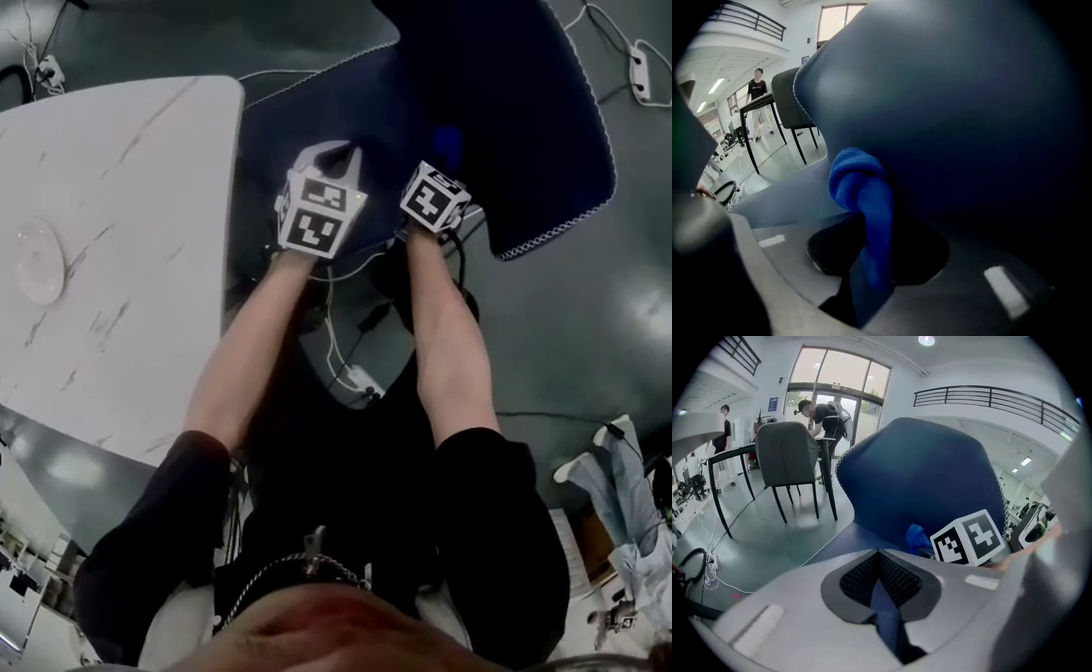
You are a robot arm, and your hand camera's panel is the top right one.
Q1. what's the real distance the bright blue cloth located at (862, 197) to pixel (885, 243)
A1. 5 centimetres

Q2. How far into the scene is pixel (883, 232), counting from the camera?
A2. 8 centimetres

Q3. depth from camera for the bright blue cloth located at (862, 197)
A3. 9 centimetres

Q4. What's the 3D distance pixel (843, 189) to pixel (883, 232)?
A4. 5 centimetres

Q5. What's the distance to pixel (843, 189) from the camera position?
A5. 9 centimetres

Q6. Give me the direct distance from pixel (850, 167) to pixel (881, 180).
A6. 3 centimetres

Q7. depth of pixel (864, 199)
A7. 8 centimetres

